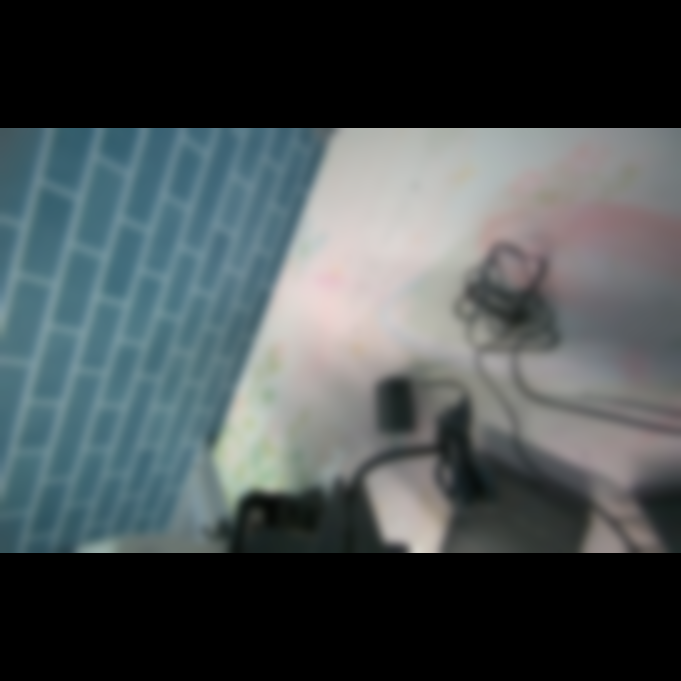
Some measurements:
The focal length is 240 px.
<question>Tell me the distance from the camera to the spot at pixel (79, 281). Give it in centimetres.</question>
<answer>~37.7 centimeters</answer>
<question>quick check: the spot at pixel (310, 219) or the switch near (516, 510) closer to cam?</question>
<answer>the switch near (516, 510)</answer>
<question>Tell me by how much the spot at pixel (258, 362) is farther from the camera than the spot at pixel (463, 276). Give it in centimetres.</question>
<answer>~25.4 centimeters</answer>
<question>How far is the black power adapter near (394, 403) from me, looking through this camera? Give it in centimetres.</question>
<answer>~23.8 centimeters</answer>
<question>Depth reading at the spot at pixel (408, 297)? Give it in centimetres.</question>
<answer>~28.1 centimeters</answer>
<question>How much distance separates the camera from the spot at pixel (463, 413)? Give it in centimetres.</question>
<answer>~12.5 centimeters</answer>
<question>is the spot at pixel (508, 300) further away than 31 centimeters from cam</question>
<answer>no</answer>
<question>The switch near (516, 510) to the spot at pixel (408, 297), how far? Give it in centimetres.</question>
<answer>~20.5 centimeters</answer>
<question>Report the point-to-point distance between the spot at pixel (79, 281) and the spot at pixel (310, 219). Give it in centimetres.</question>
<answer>~38.9 centimeters</answer>
